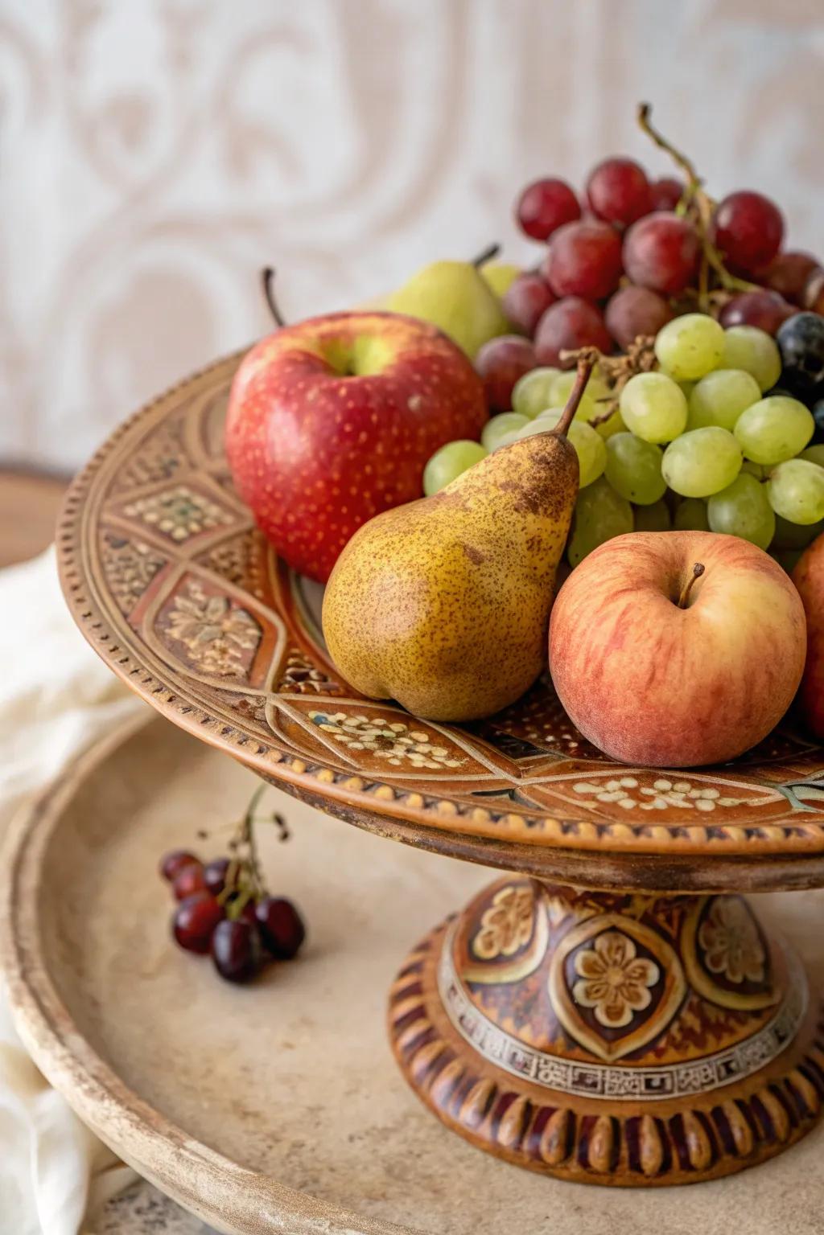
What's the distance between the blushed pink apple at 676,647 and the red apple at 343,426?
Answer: 14.6 cm
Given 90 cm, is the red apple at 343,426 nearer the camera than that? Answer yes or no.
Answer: Yes
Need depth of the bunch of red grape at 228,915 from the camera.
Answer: 68.8 cm
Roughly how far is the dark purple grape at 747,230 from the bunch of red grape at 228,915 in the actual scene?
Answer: 28.6 cm
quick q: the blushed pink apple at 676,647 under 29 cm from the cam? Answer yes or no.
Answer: No
